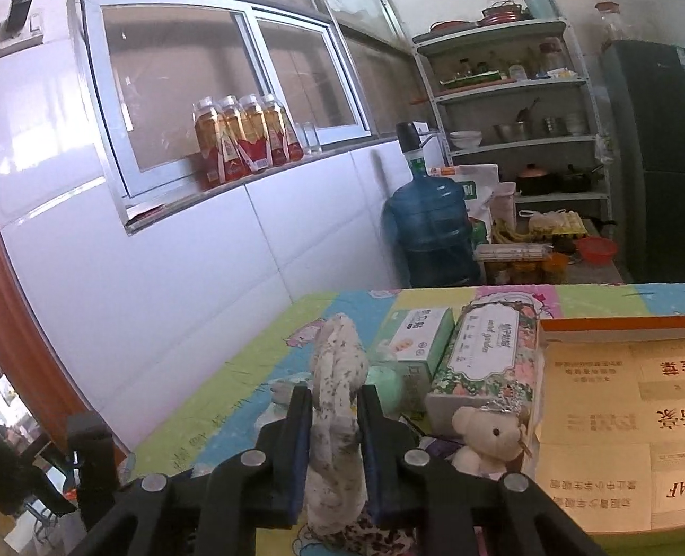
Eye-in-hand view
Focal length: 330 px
Depth ordering question: the spot at pixel (85,251) in front of the spot at pixel (420,152) relative to the camera? Reply YES or NO.
Answer: YES
How much distance lies between the spot at pixel (85,251) and the spot at pixel (151,460), point to point in inches? Digits only.
Answer: 11.9
Which of these is closer to the viewer: the spot at pixel (393,263) or the spot at pixel (151,460)?
Answer: spot at pixel (151,460)
From where the camera is, is the spot at pixel (150,156) the more distant one compared to the spot at pixel (385,447)? Reply YES or NO.
Answer: YES
Depth reading at the spot at pixel (360,232) in inches? Digits only.
Answer: 37.6
The spot at pixel (150,156) to the spot at pixel (420,152), how far in inches? Digits only.
Answer: 31.4
